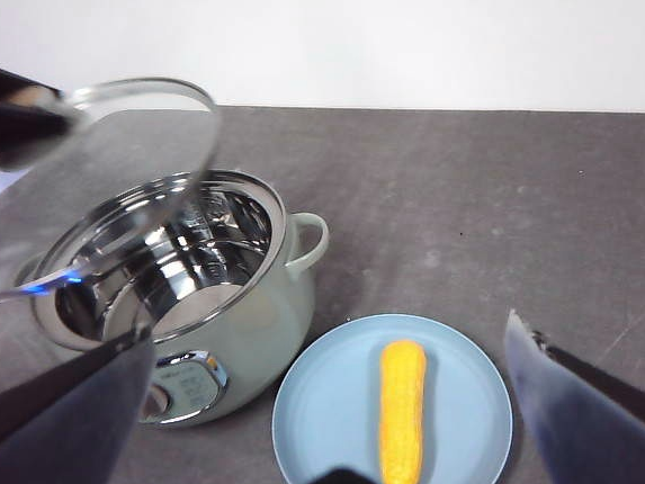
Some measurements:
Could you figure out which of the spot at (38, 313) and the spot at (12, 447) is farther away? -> The spot at (38, 313)
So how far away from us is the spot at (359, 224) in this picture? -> 65 centimeters
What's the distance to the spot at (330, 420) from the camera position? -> 45 centimeters
